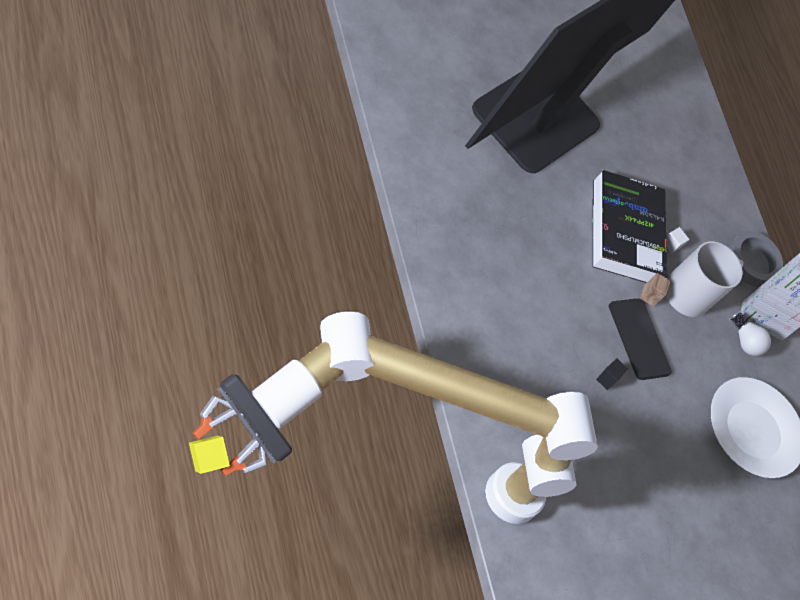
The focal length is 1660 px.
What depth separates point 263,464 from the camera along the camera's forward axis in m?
2.28

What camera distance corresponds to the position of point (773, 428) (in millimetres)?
2846

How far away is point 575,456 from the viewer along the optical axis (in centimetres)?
235.2

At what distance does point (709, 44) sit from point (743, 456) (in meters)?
1.82

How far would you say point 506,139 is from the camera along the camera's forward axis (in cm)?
291.6

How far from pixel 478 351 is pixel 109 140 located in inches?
44.79

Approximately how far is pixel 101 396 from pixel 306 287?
526 mm

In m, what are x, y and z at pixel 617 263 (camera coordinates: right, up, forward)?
(0.374, 0.063, 2.854)

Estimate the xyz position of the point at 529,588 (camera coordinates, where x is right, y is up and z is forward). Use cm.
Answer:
(19.6, -43.6, 250.9)

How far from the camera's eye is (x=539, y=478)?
2433 mm

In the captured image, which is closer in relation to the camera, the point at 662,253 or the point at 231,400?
the point at 231,400

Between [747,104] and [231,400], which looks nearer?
[231,400]

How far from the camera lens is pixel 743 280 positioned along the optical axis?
2.99 metres

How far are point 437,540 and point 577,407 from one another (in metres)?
1.04

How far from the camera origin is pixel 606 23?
2.70 m

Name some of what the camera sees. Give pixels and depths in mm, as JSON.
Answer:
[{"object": "book", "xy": [629, 227], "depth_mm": 2895}, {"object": "block", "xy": [612, 374], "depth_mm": 2721}]

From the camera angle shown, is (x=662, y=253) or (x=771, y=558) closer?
(x=771, y=558)

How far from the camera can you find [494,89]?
9.719 feet
